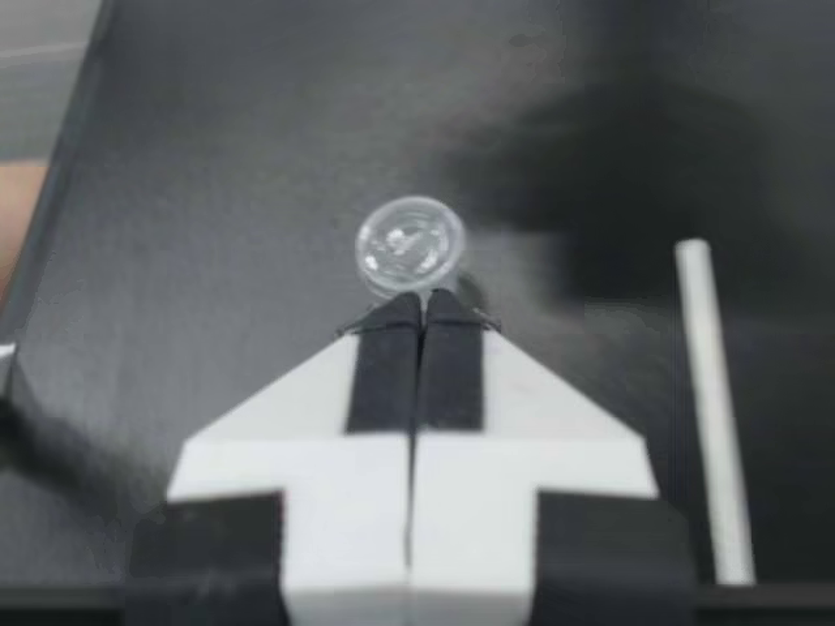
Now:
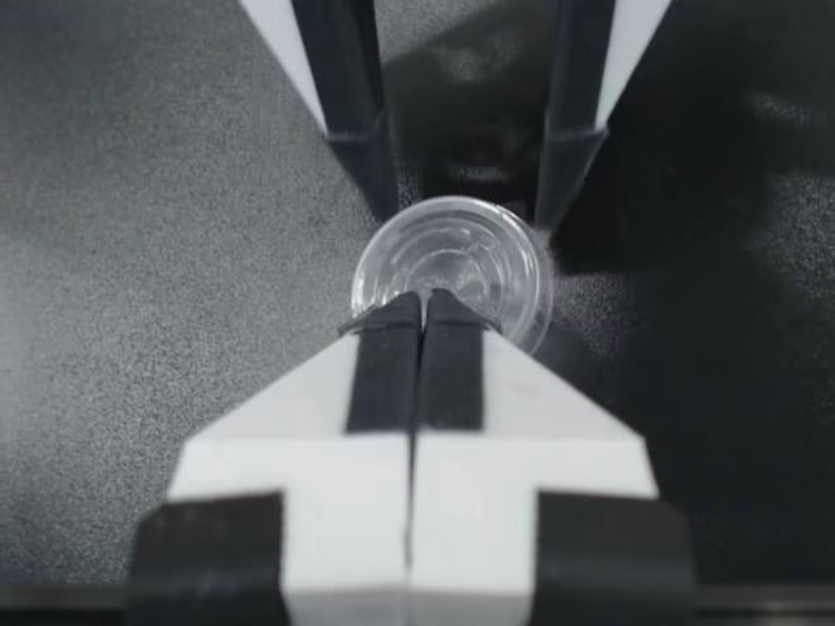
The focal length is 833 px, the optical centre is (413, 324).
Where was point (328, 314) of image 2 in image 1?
[337, 269]
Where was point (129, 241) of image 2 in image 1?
[211, 221]
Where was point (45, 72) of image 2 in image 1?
[161, 117]
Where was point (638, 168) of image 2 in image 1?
[528, 202]
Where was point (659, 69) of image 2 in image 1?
[546, 151]
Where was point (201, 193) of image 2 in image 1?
[262, 197]
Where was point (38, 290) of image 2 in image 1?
[146, 246]
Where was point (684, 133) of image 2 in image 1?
[555, 185]
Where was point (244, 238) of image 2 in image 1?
[288, 224]
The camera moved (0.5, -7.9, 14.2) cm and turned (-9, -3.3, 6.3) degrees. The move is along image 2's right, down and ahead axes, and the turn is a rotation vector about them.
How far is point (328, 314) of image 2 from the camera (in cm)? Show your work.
Match in image 1: (337, 269)
Lens distortion: small
Without the rotation = (337, 269) rotated by (9, 3.3, -6.3) degrees = (371, 142)
Shift in y = 142 - 314 = -172 px
Pixels from centre = 142 - 324 = -182 px
Depth = (focal length * move down - pixels from centre * move ahead) / shift = (833 * (-7.9) - (-182) * 14.2) / (-172) = (-6580.7 - (-2584.4)) / (-172) = -3996.3 / (-172) = 23.2 cm
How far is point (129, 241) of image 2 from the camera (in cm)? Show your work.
Match in image 1: (211, 221)
Lens distortion: small
Without the rotation = (211, 221) rotated by (9, 3.3, -6.3) degrees = (238, 108)
Shift in y = 108 - 241 = -133 px
Pixels from centre = 108 - 324 = -216 px
Depth = (focal length * move down - pixels from centre * move ahead) / shift = (833 * (-7.9) - (-216) * 14.2) / (-133) = (-6580.7 - (-3067.2)) / (-133) = -3513.5 / (-133) = 26.4 cm
